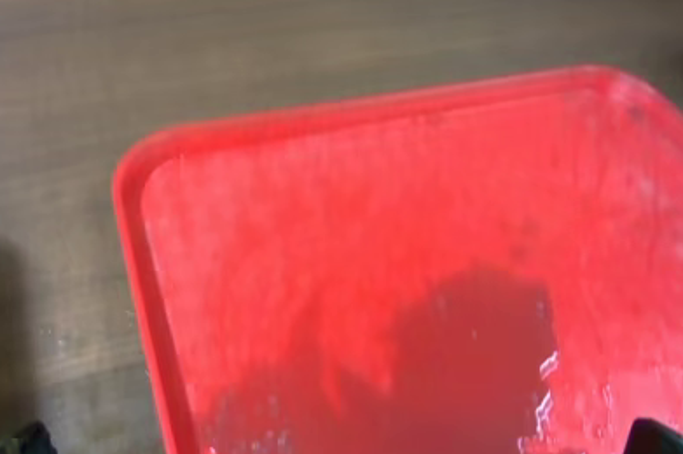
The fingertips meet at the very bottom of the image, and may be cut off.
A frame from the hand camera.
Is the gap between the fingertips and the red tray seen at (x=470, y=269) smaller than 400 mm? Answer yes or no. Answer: Yes
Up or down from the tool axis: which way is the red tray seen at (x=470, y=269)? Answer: Down
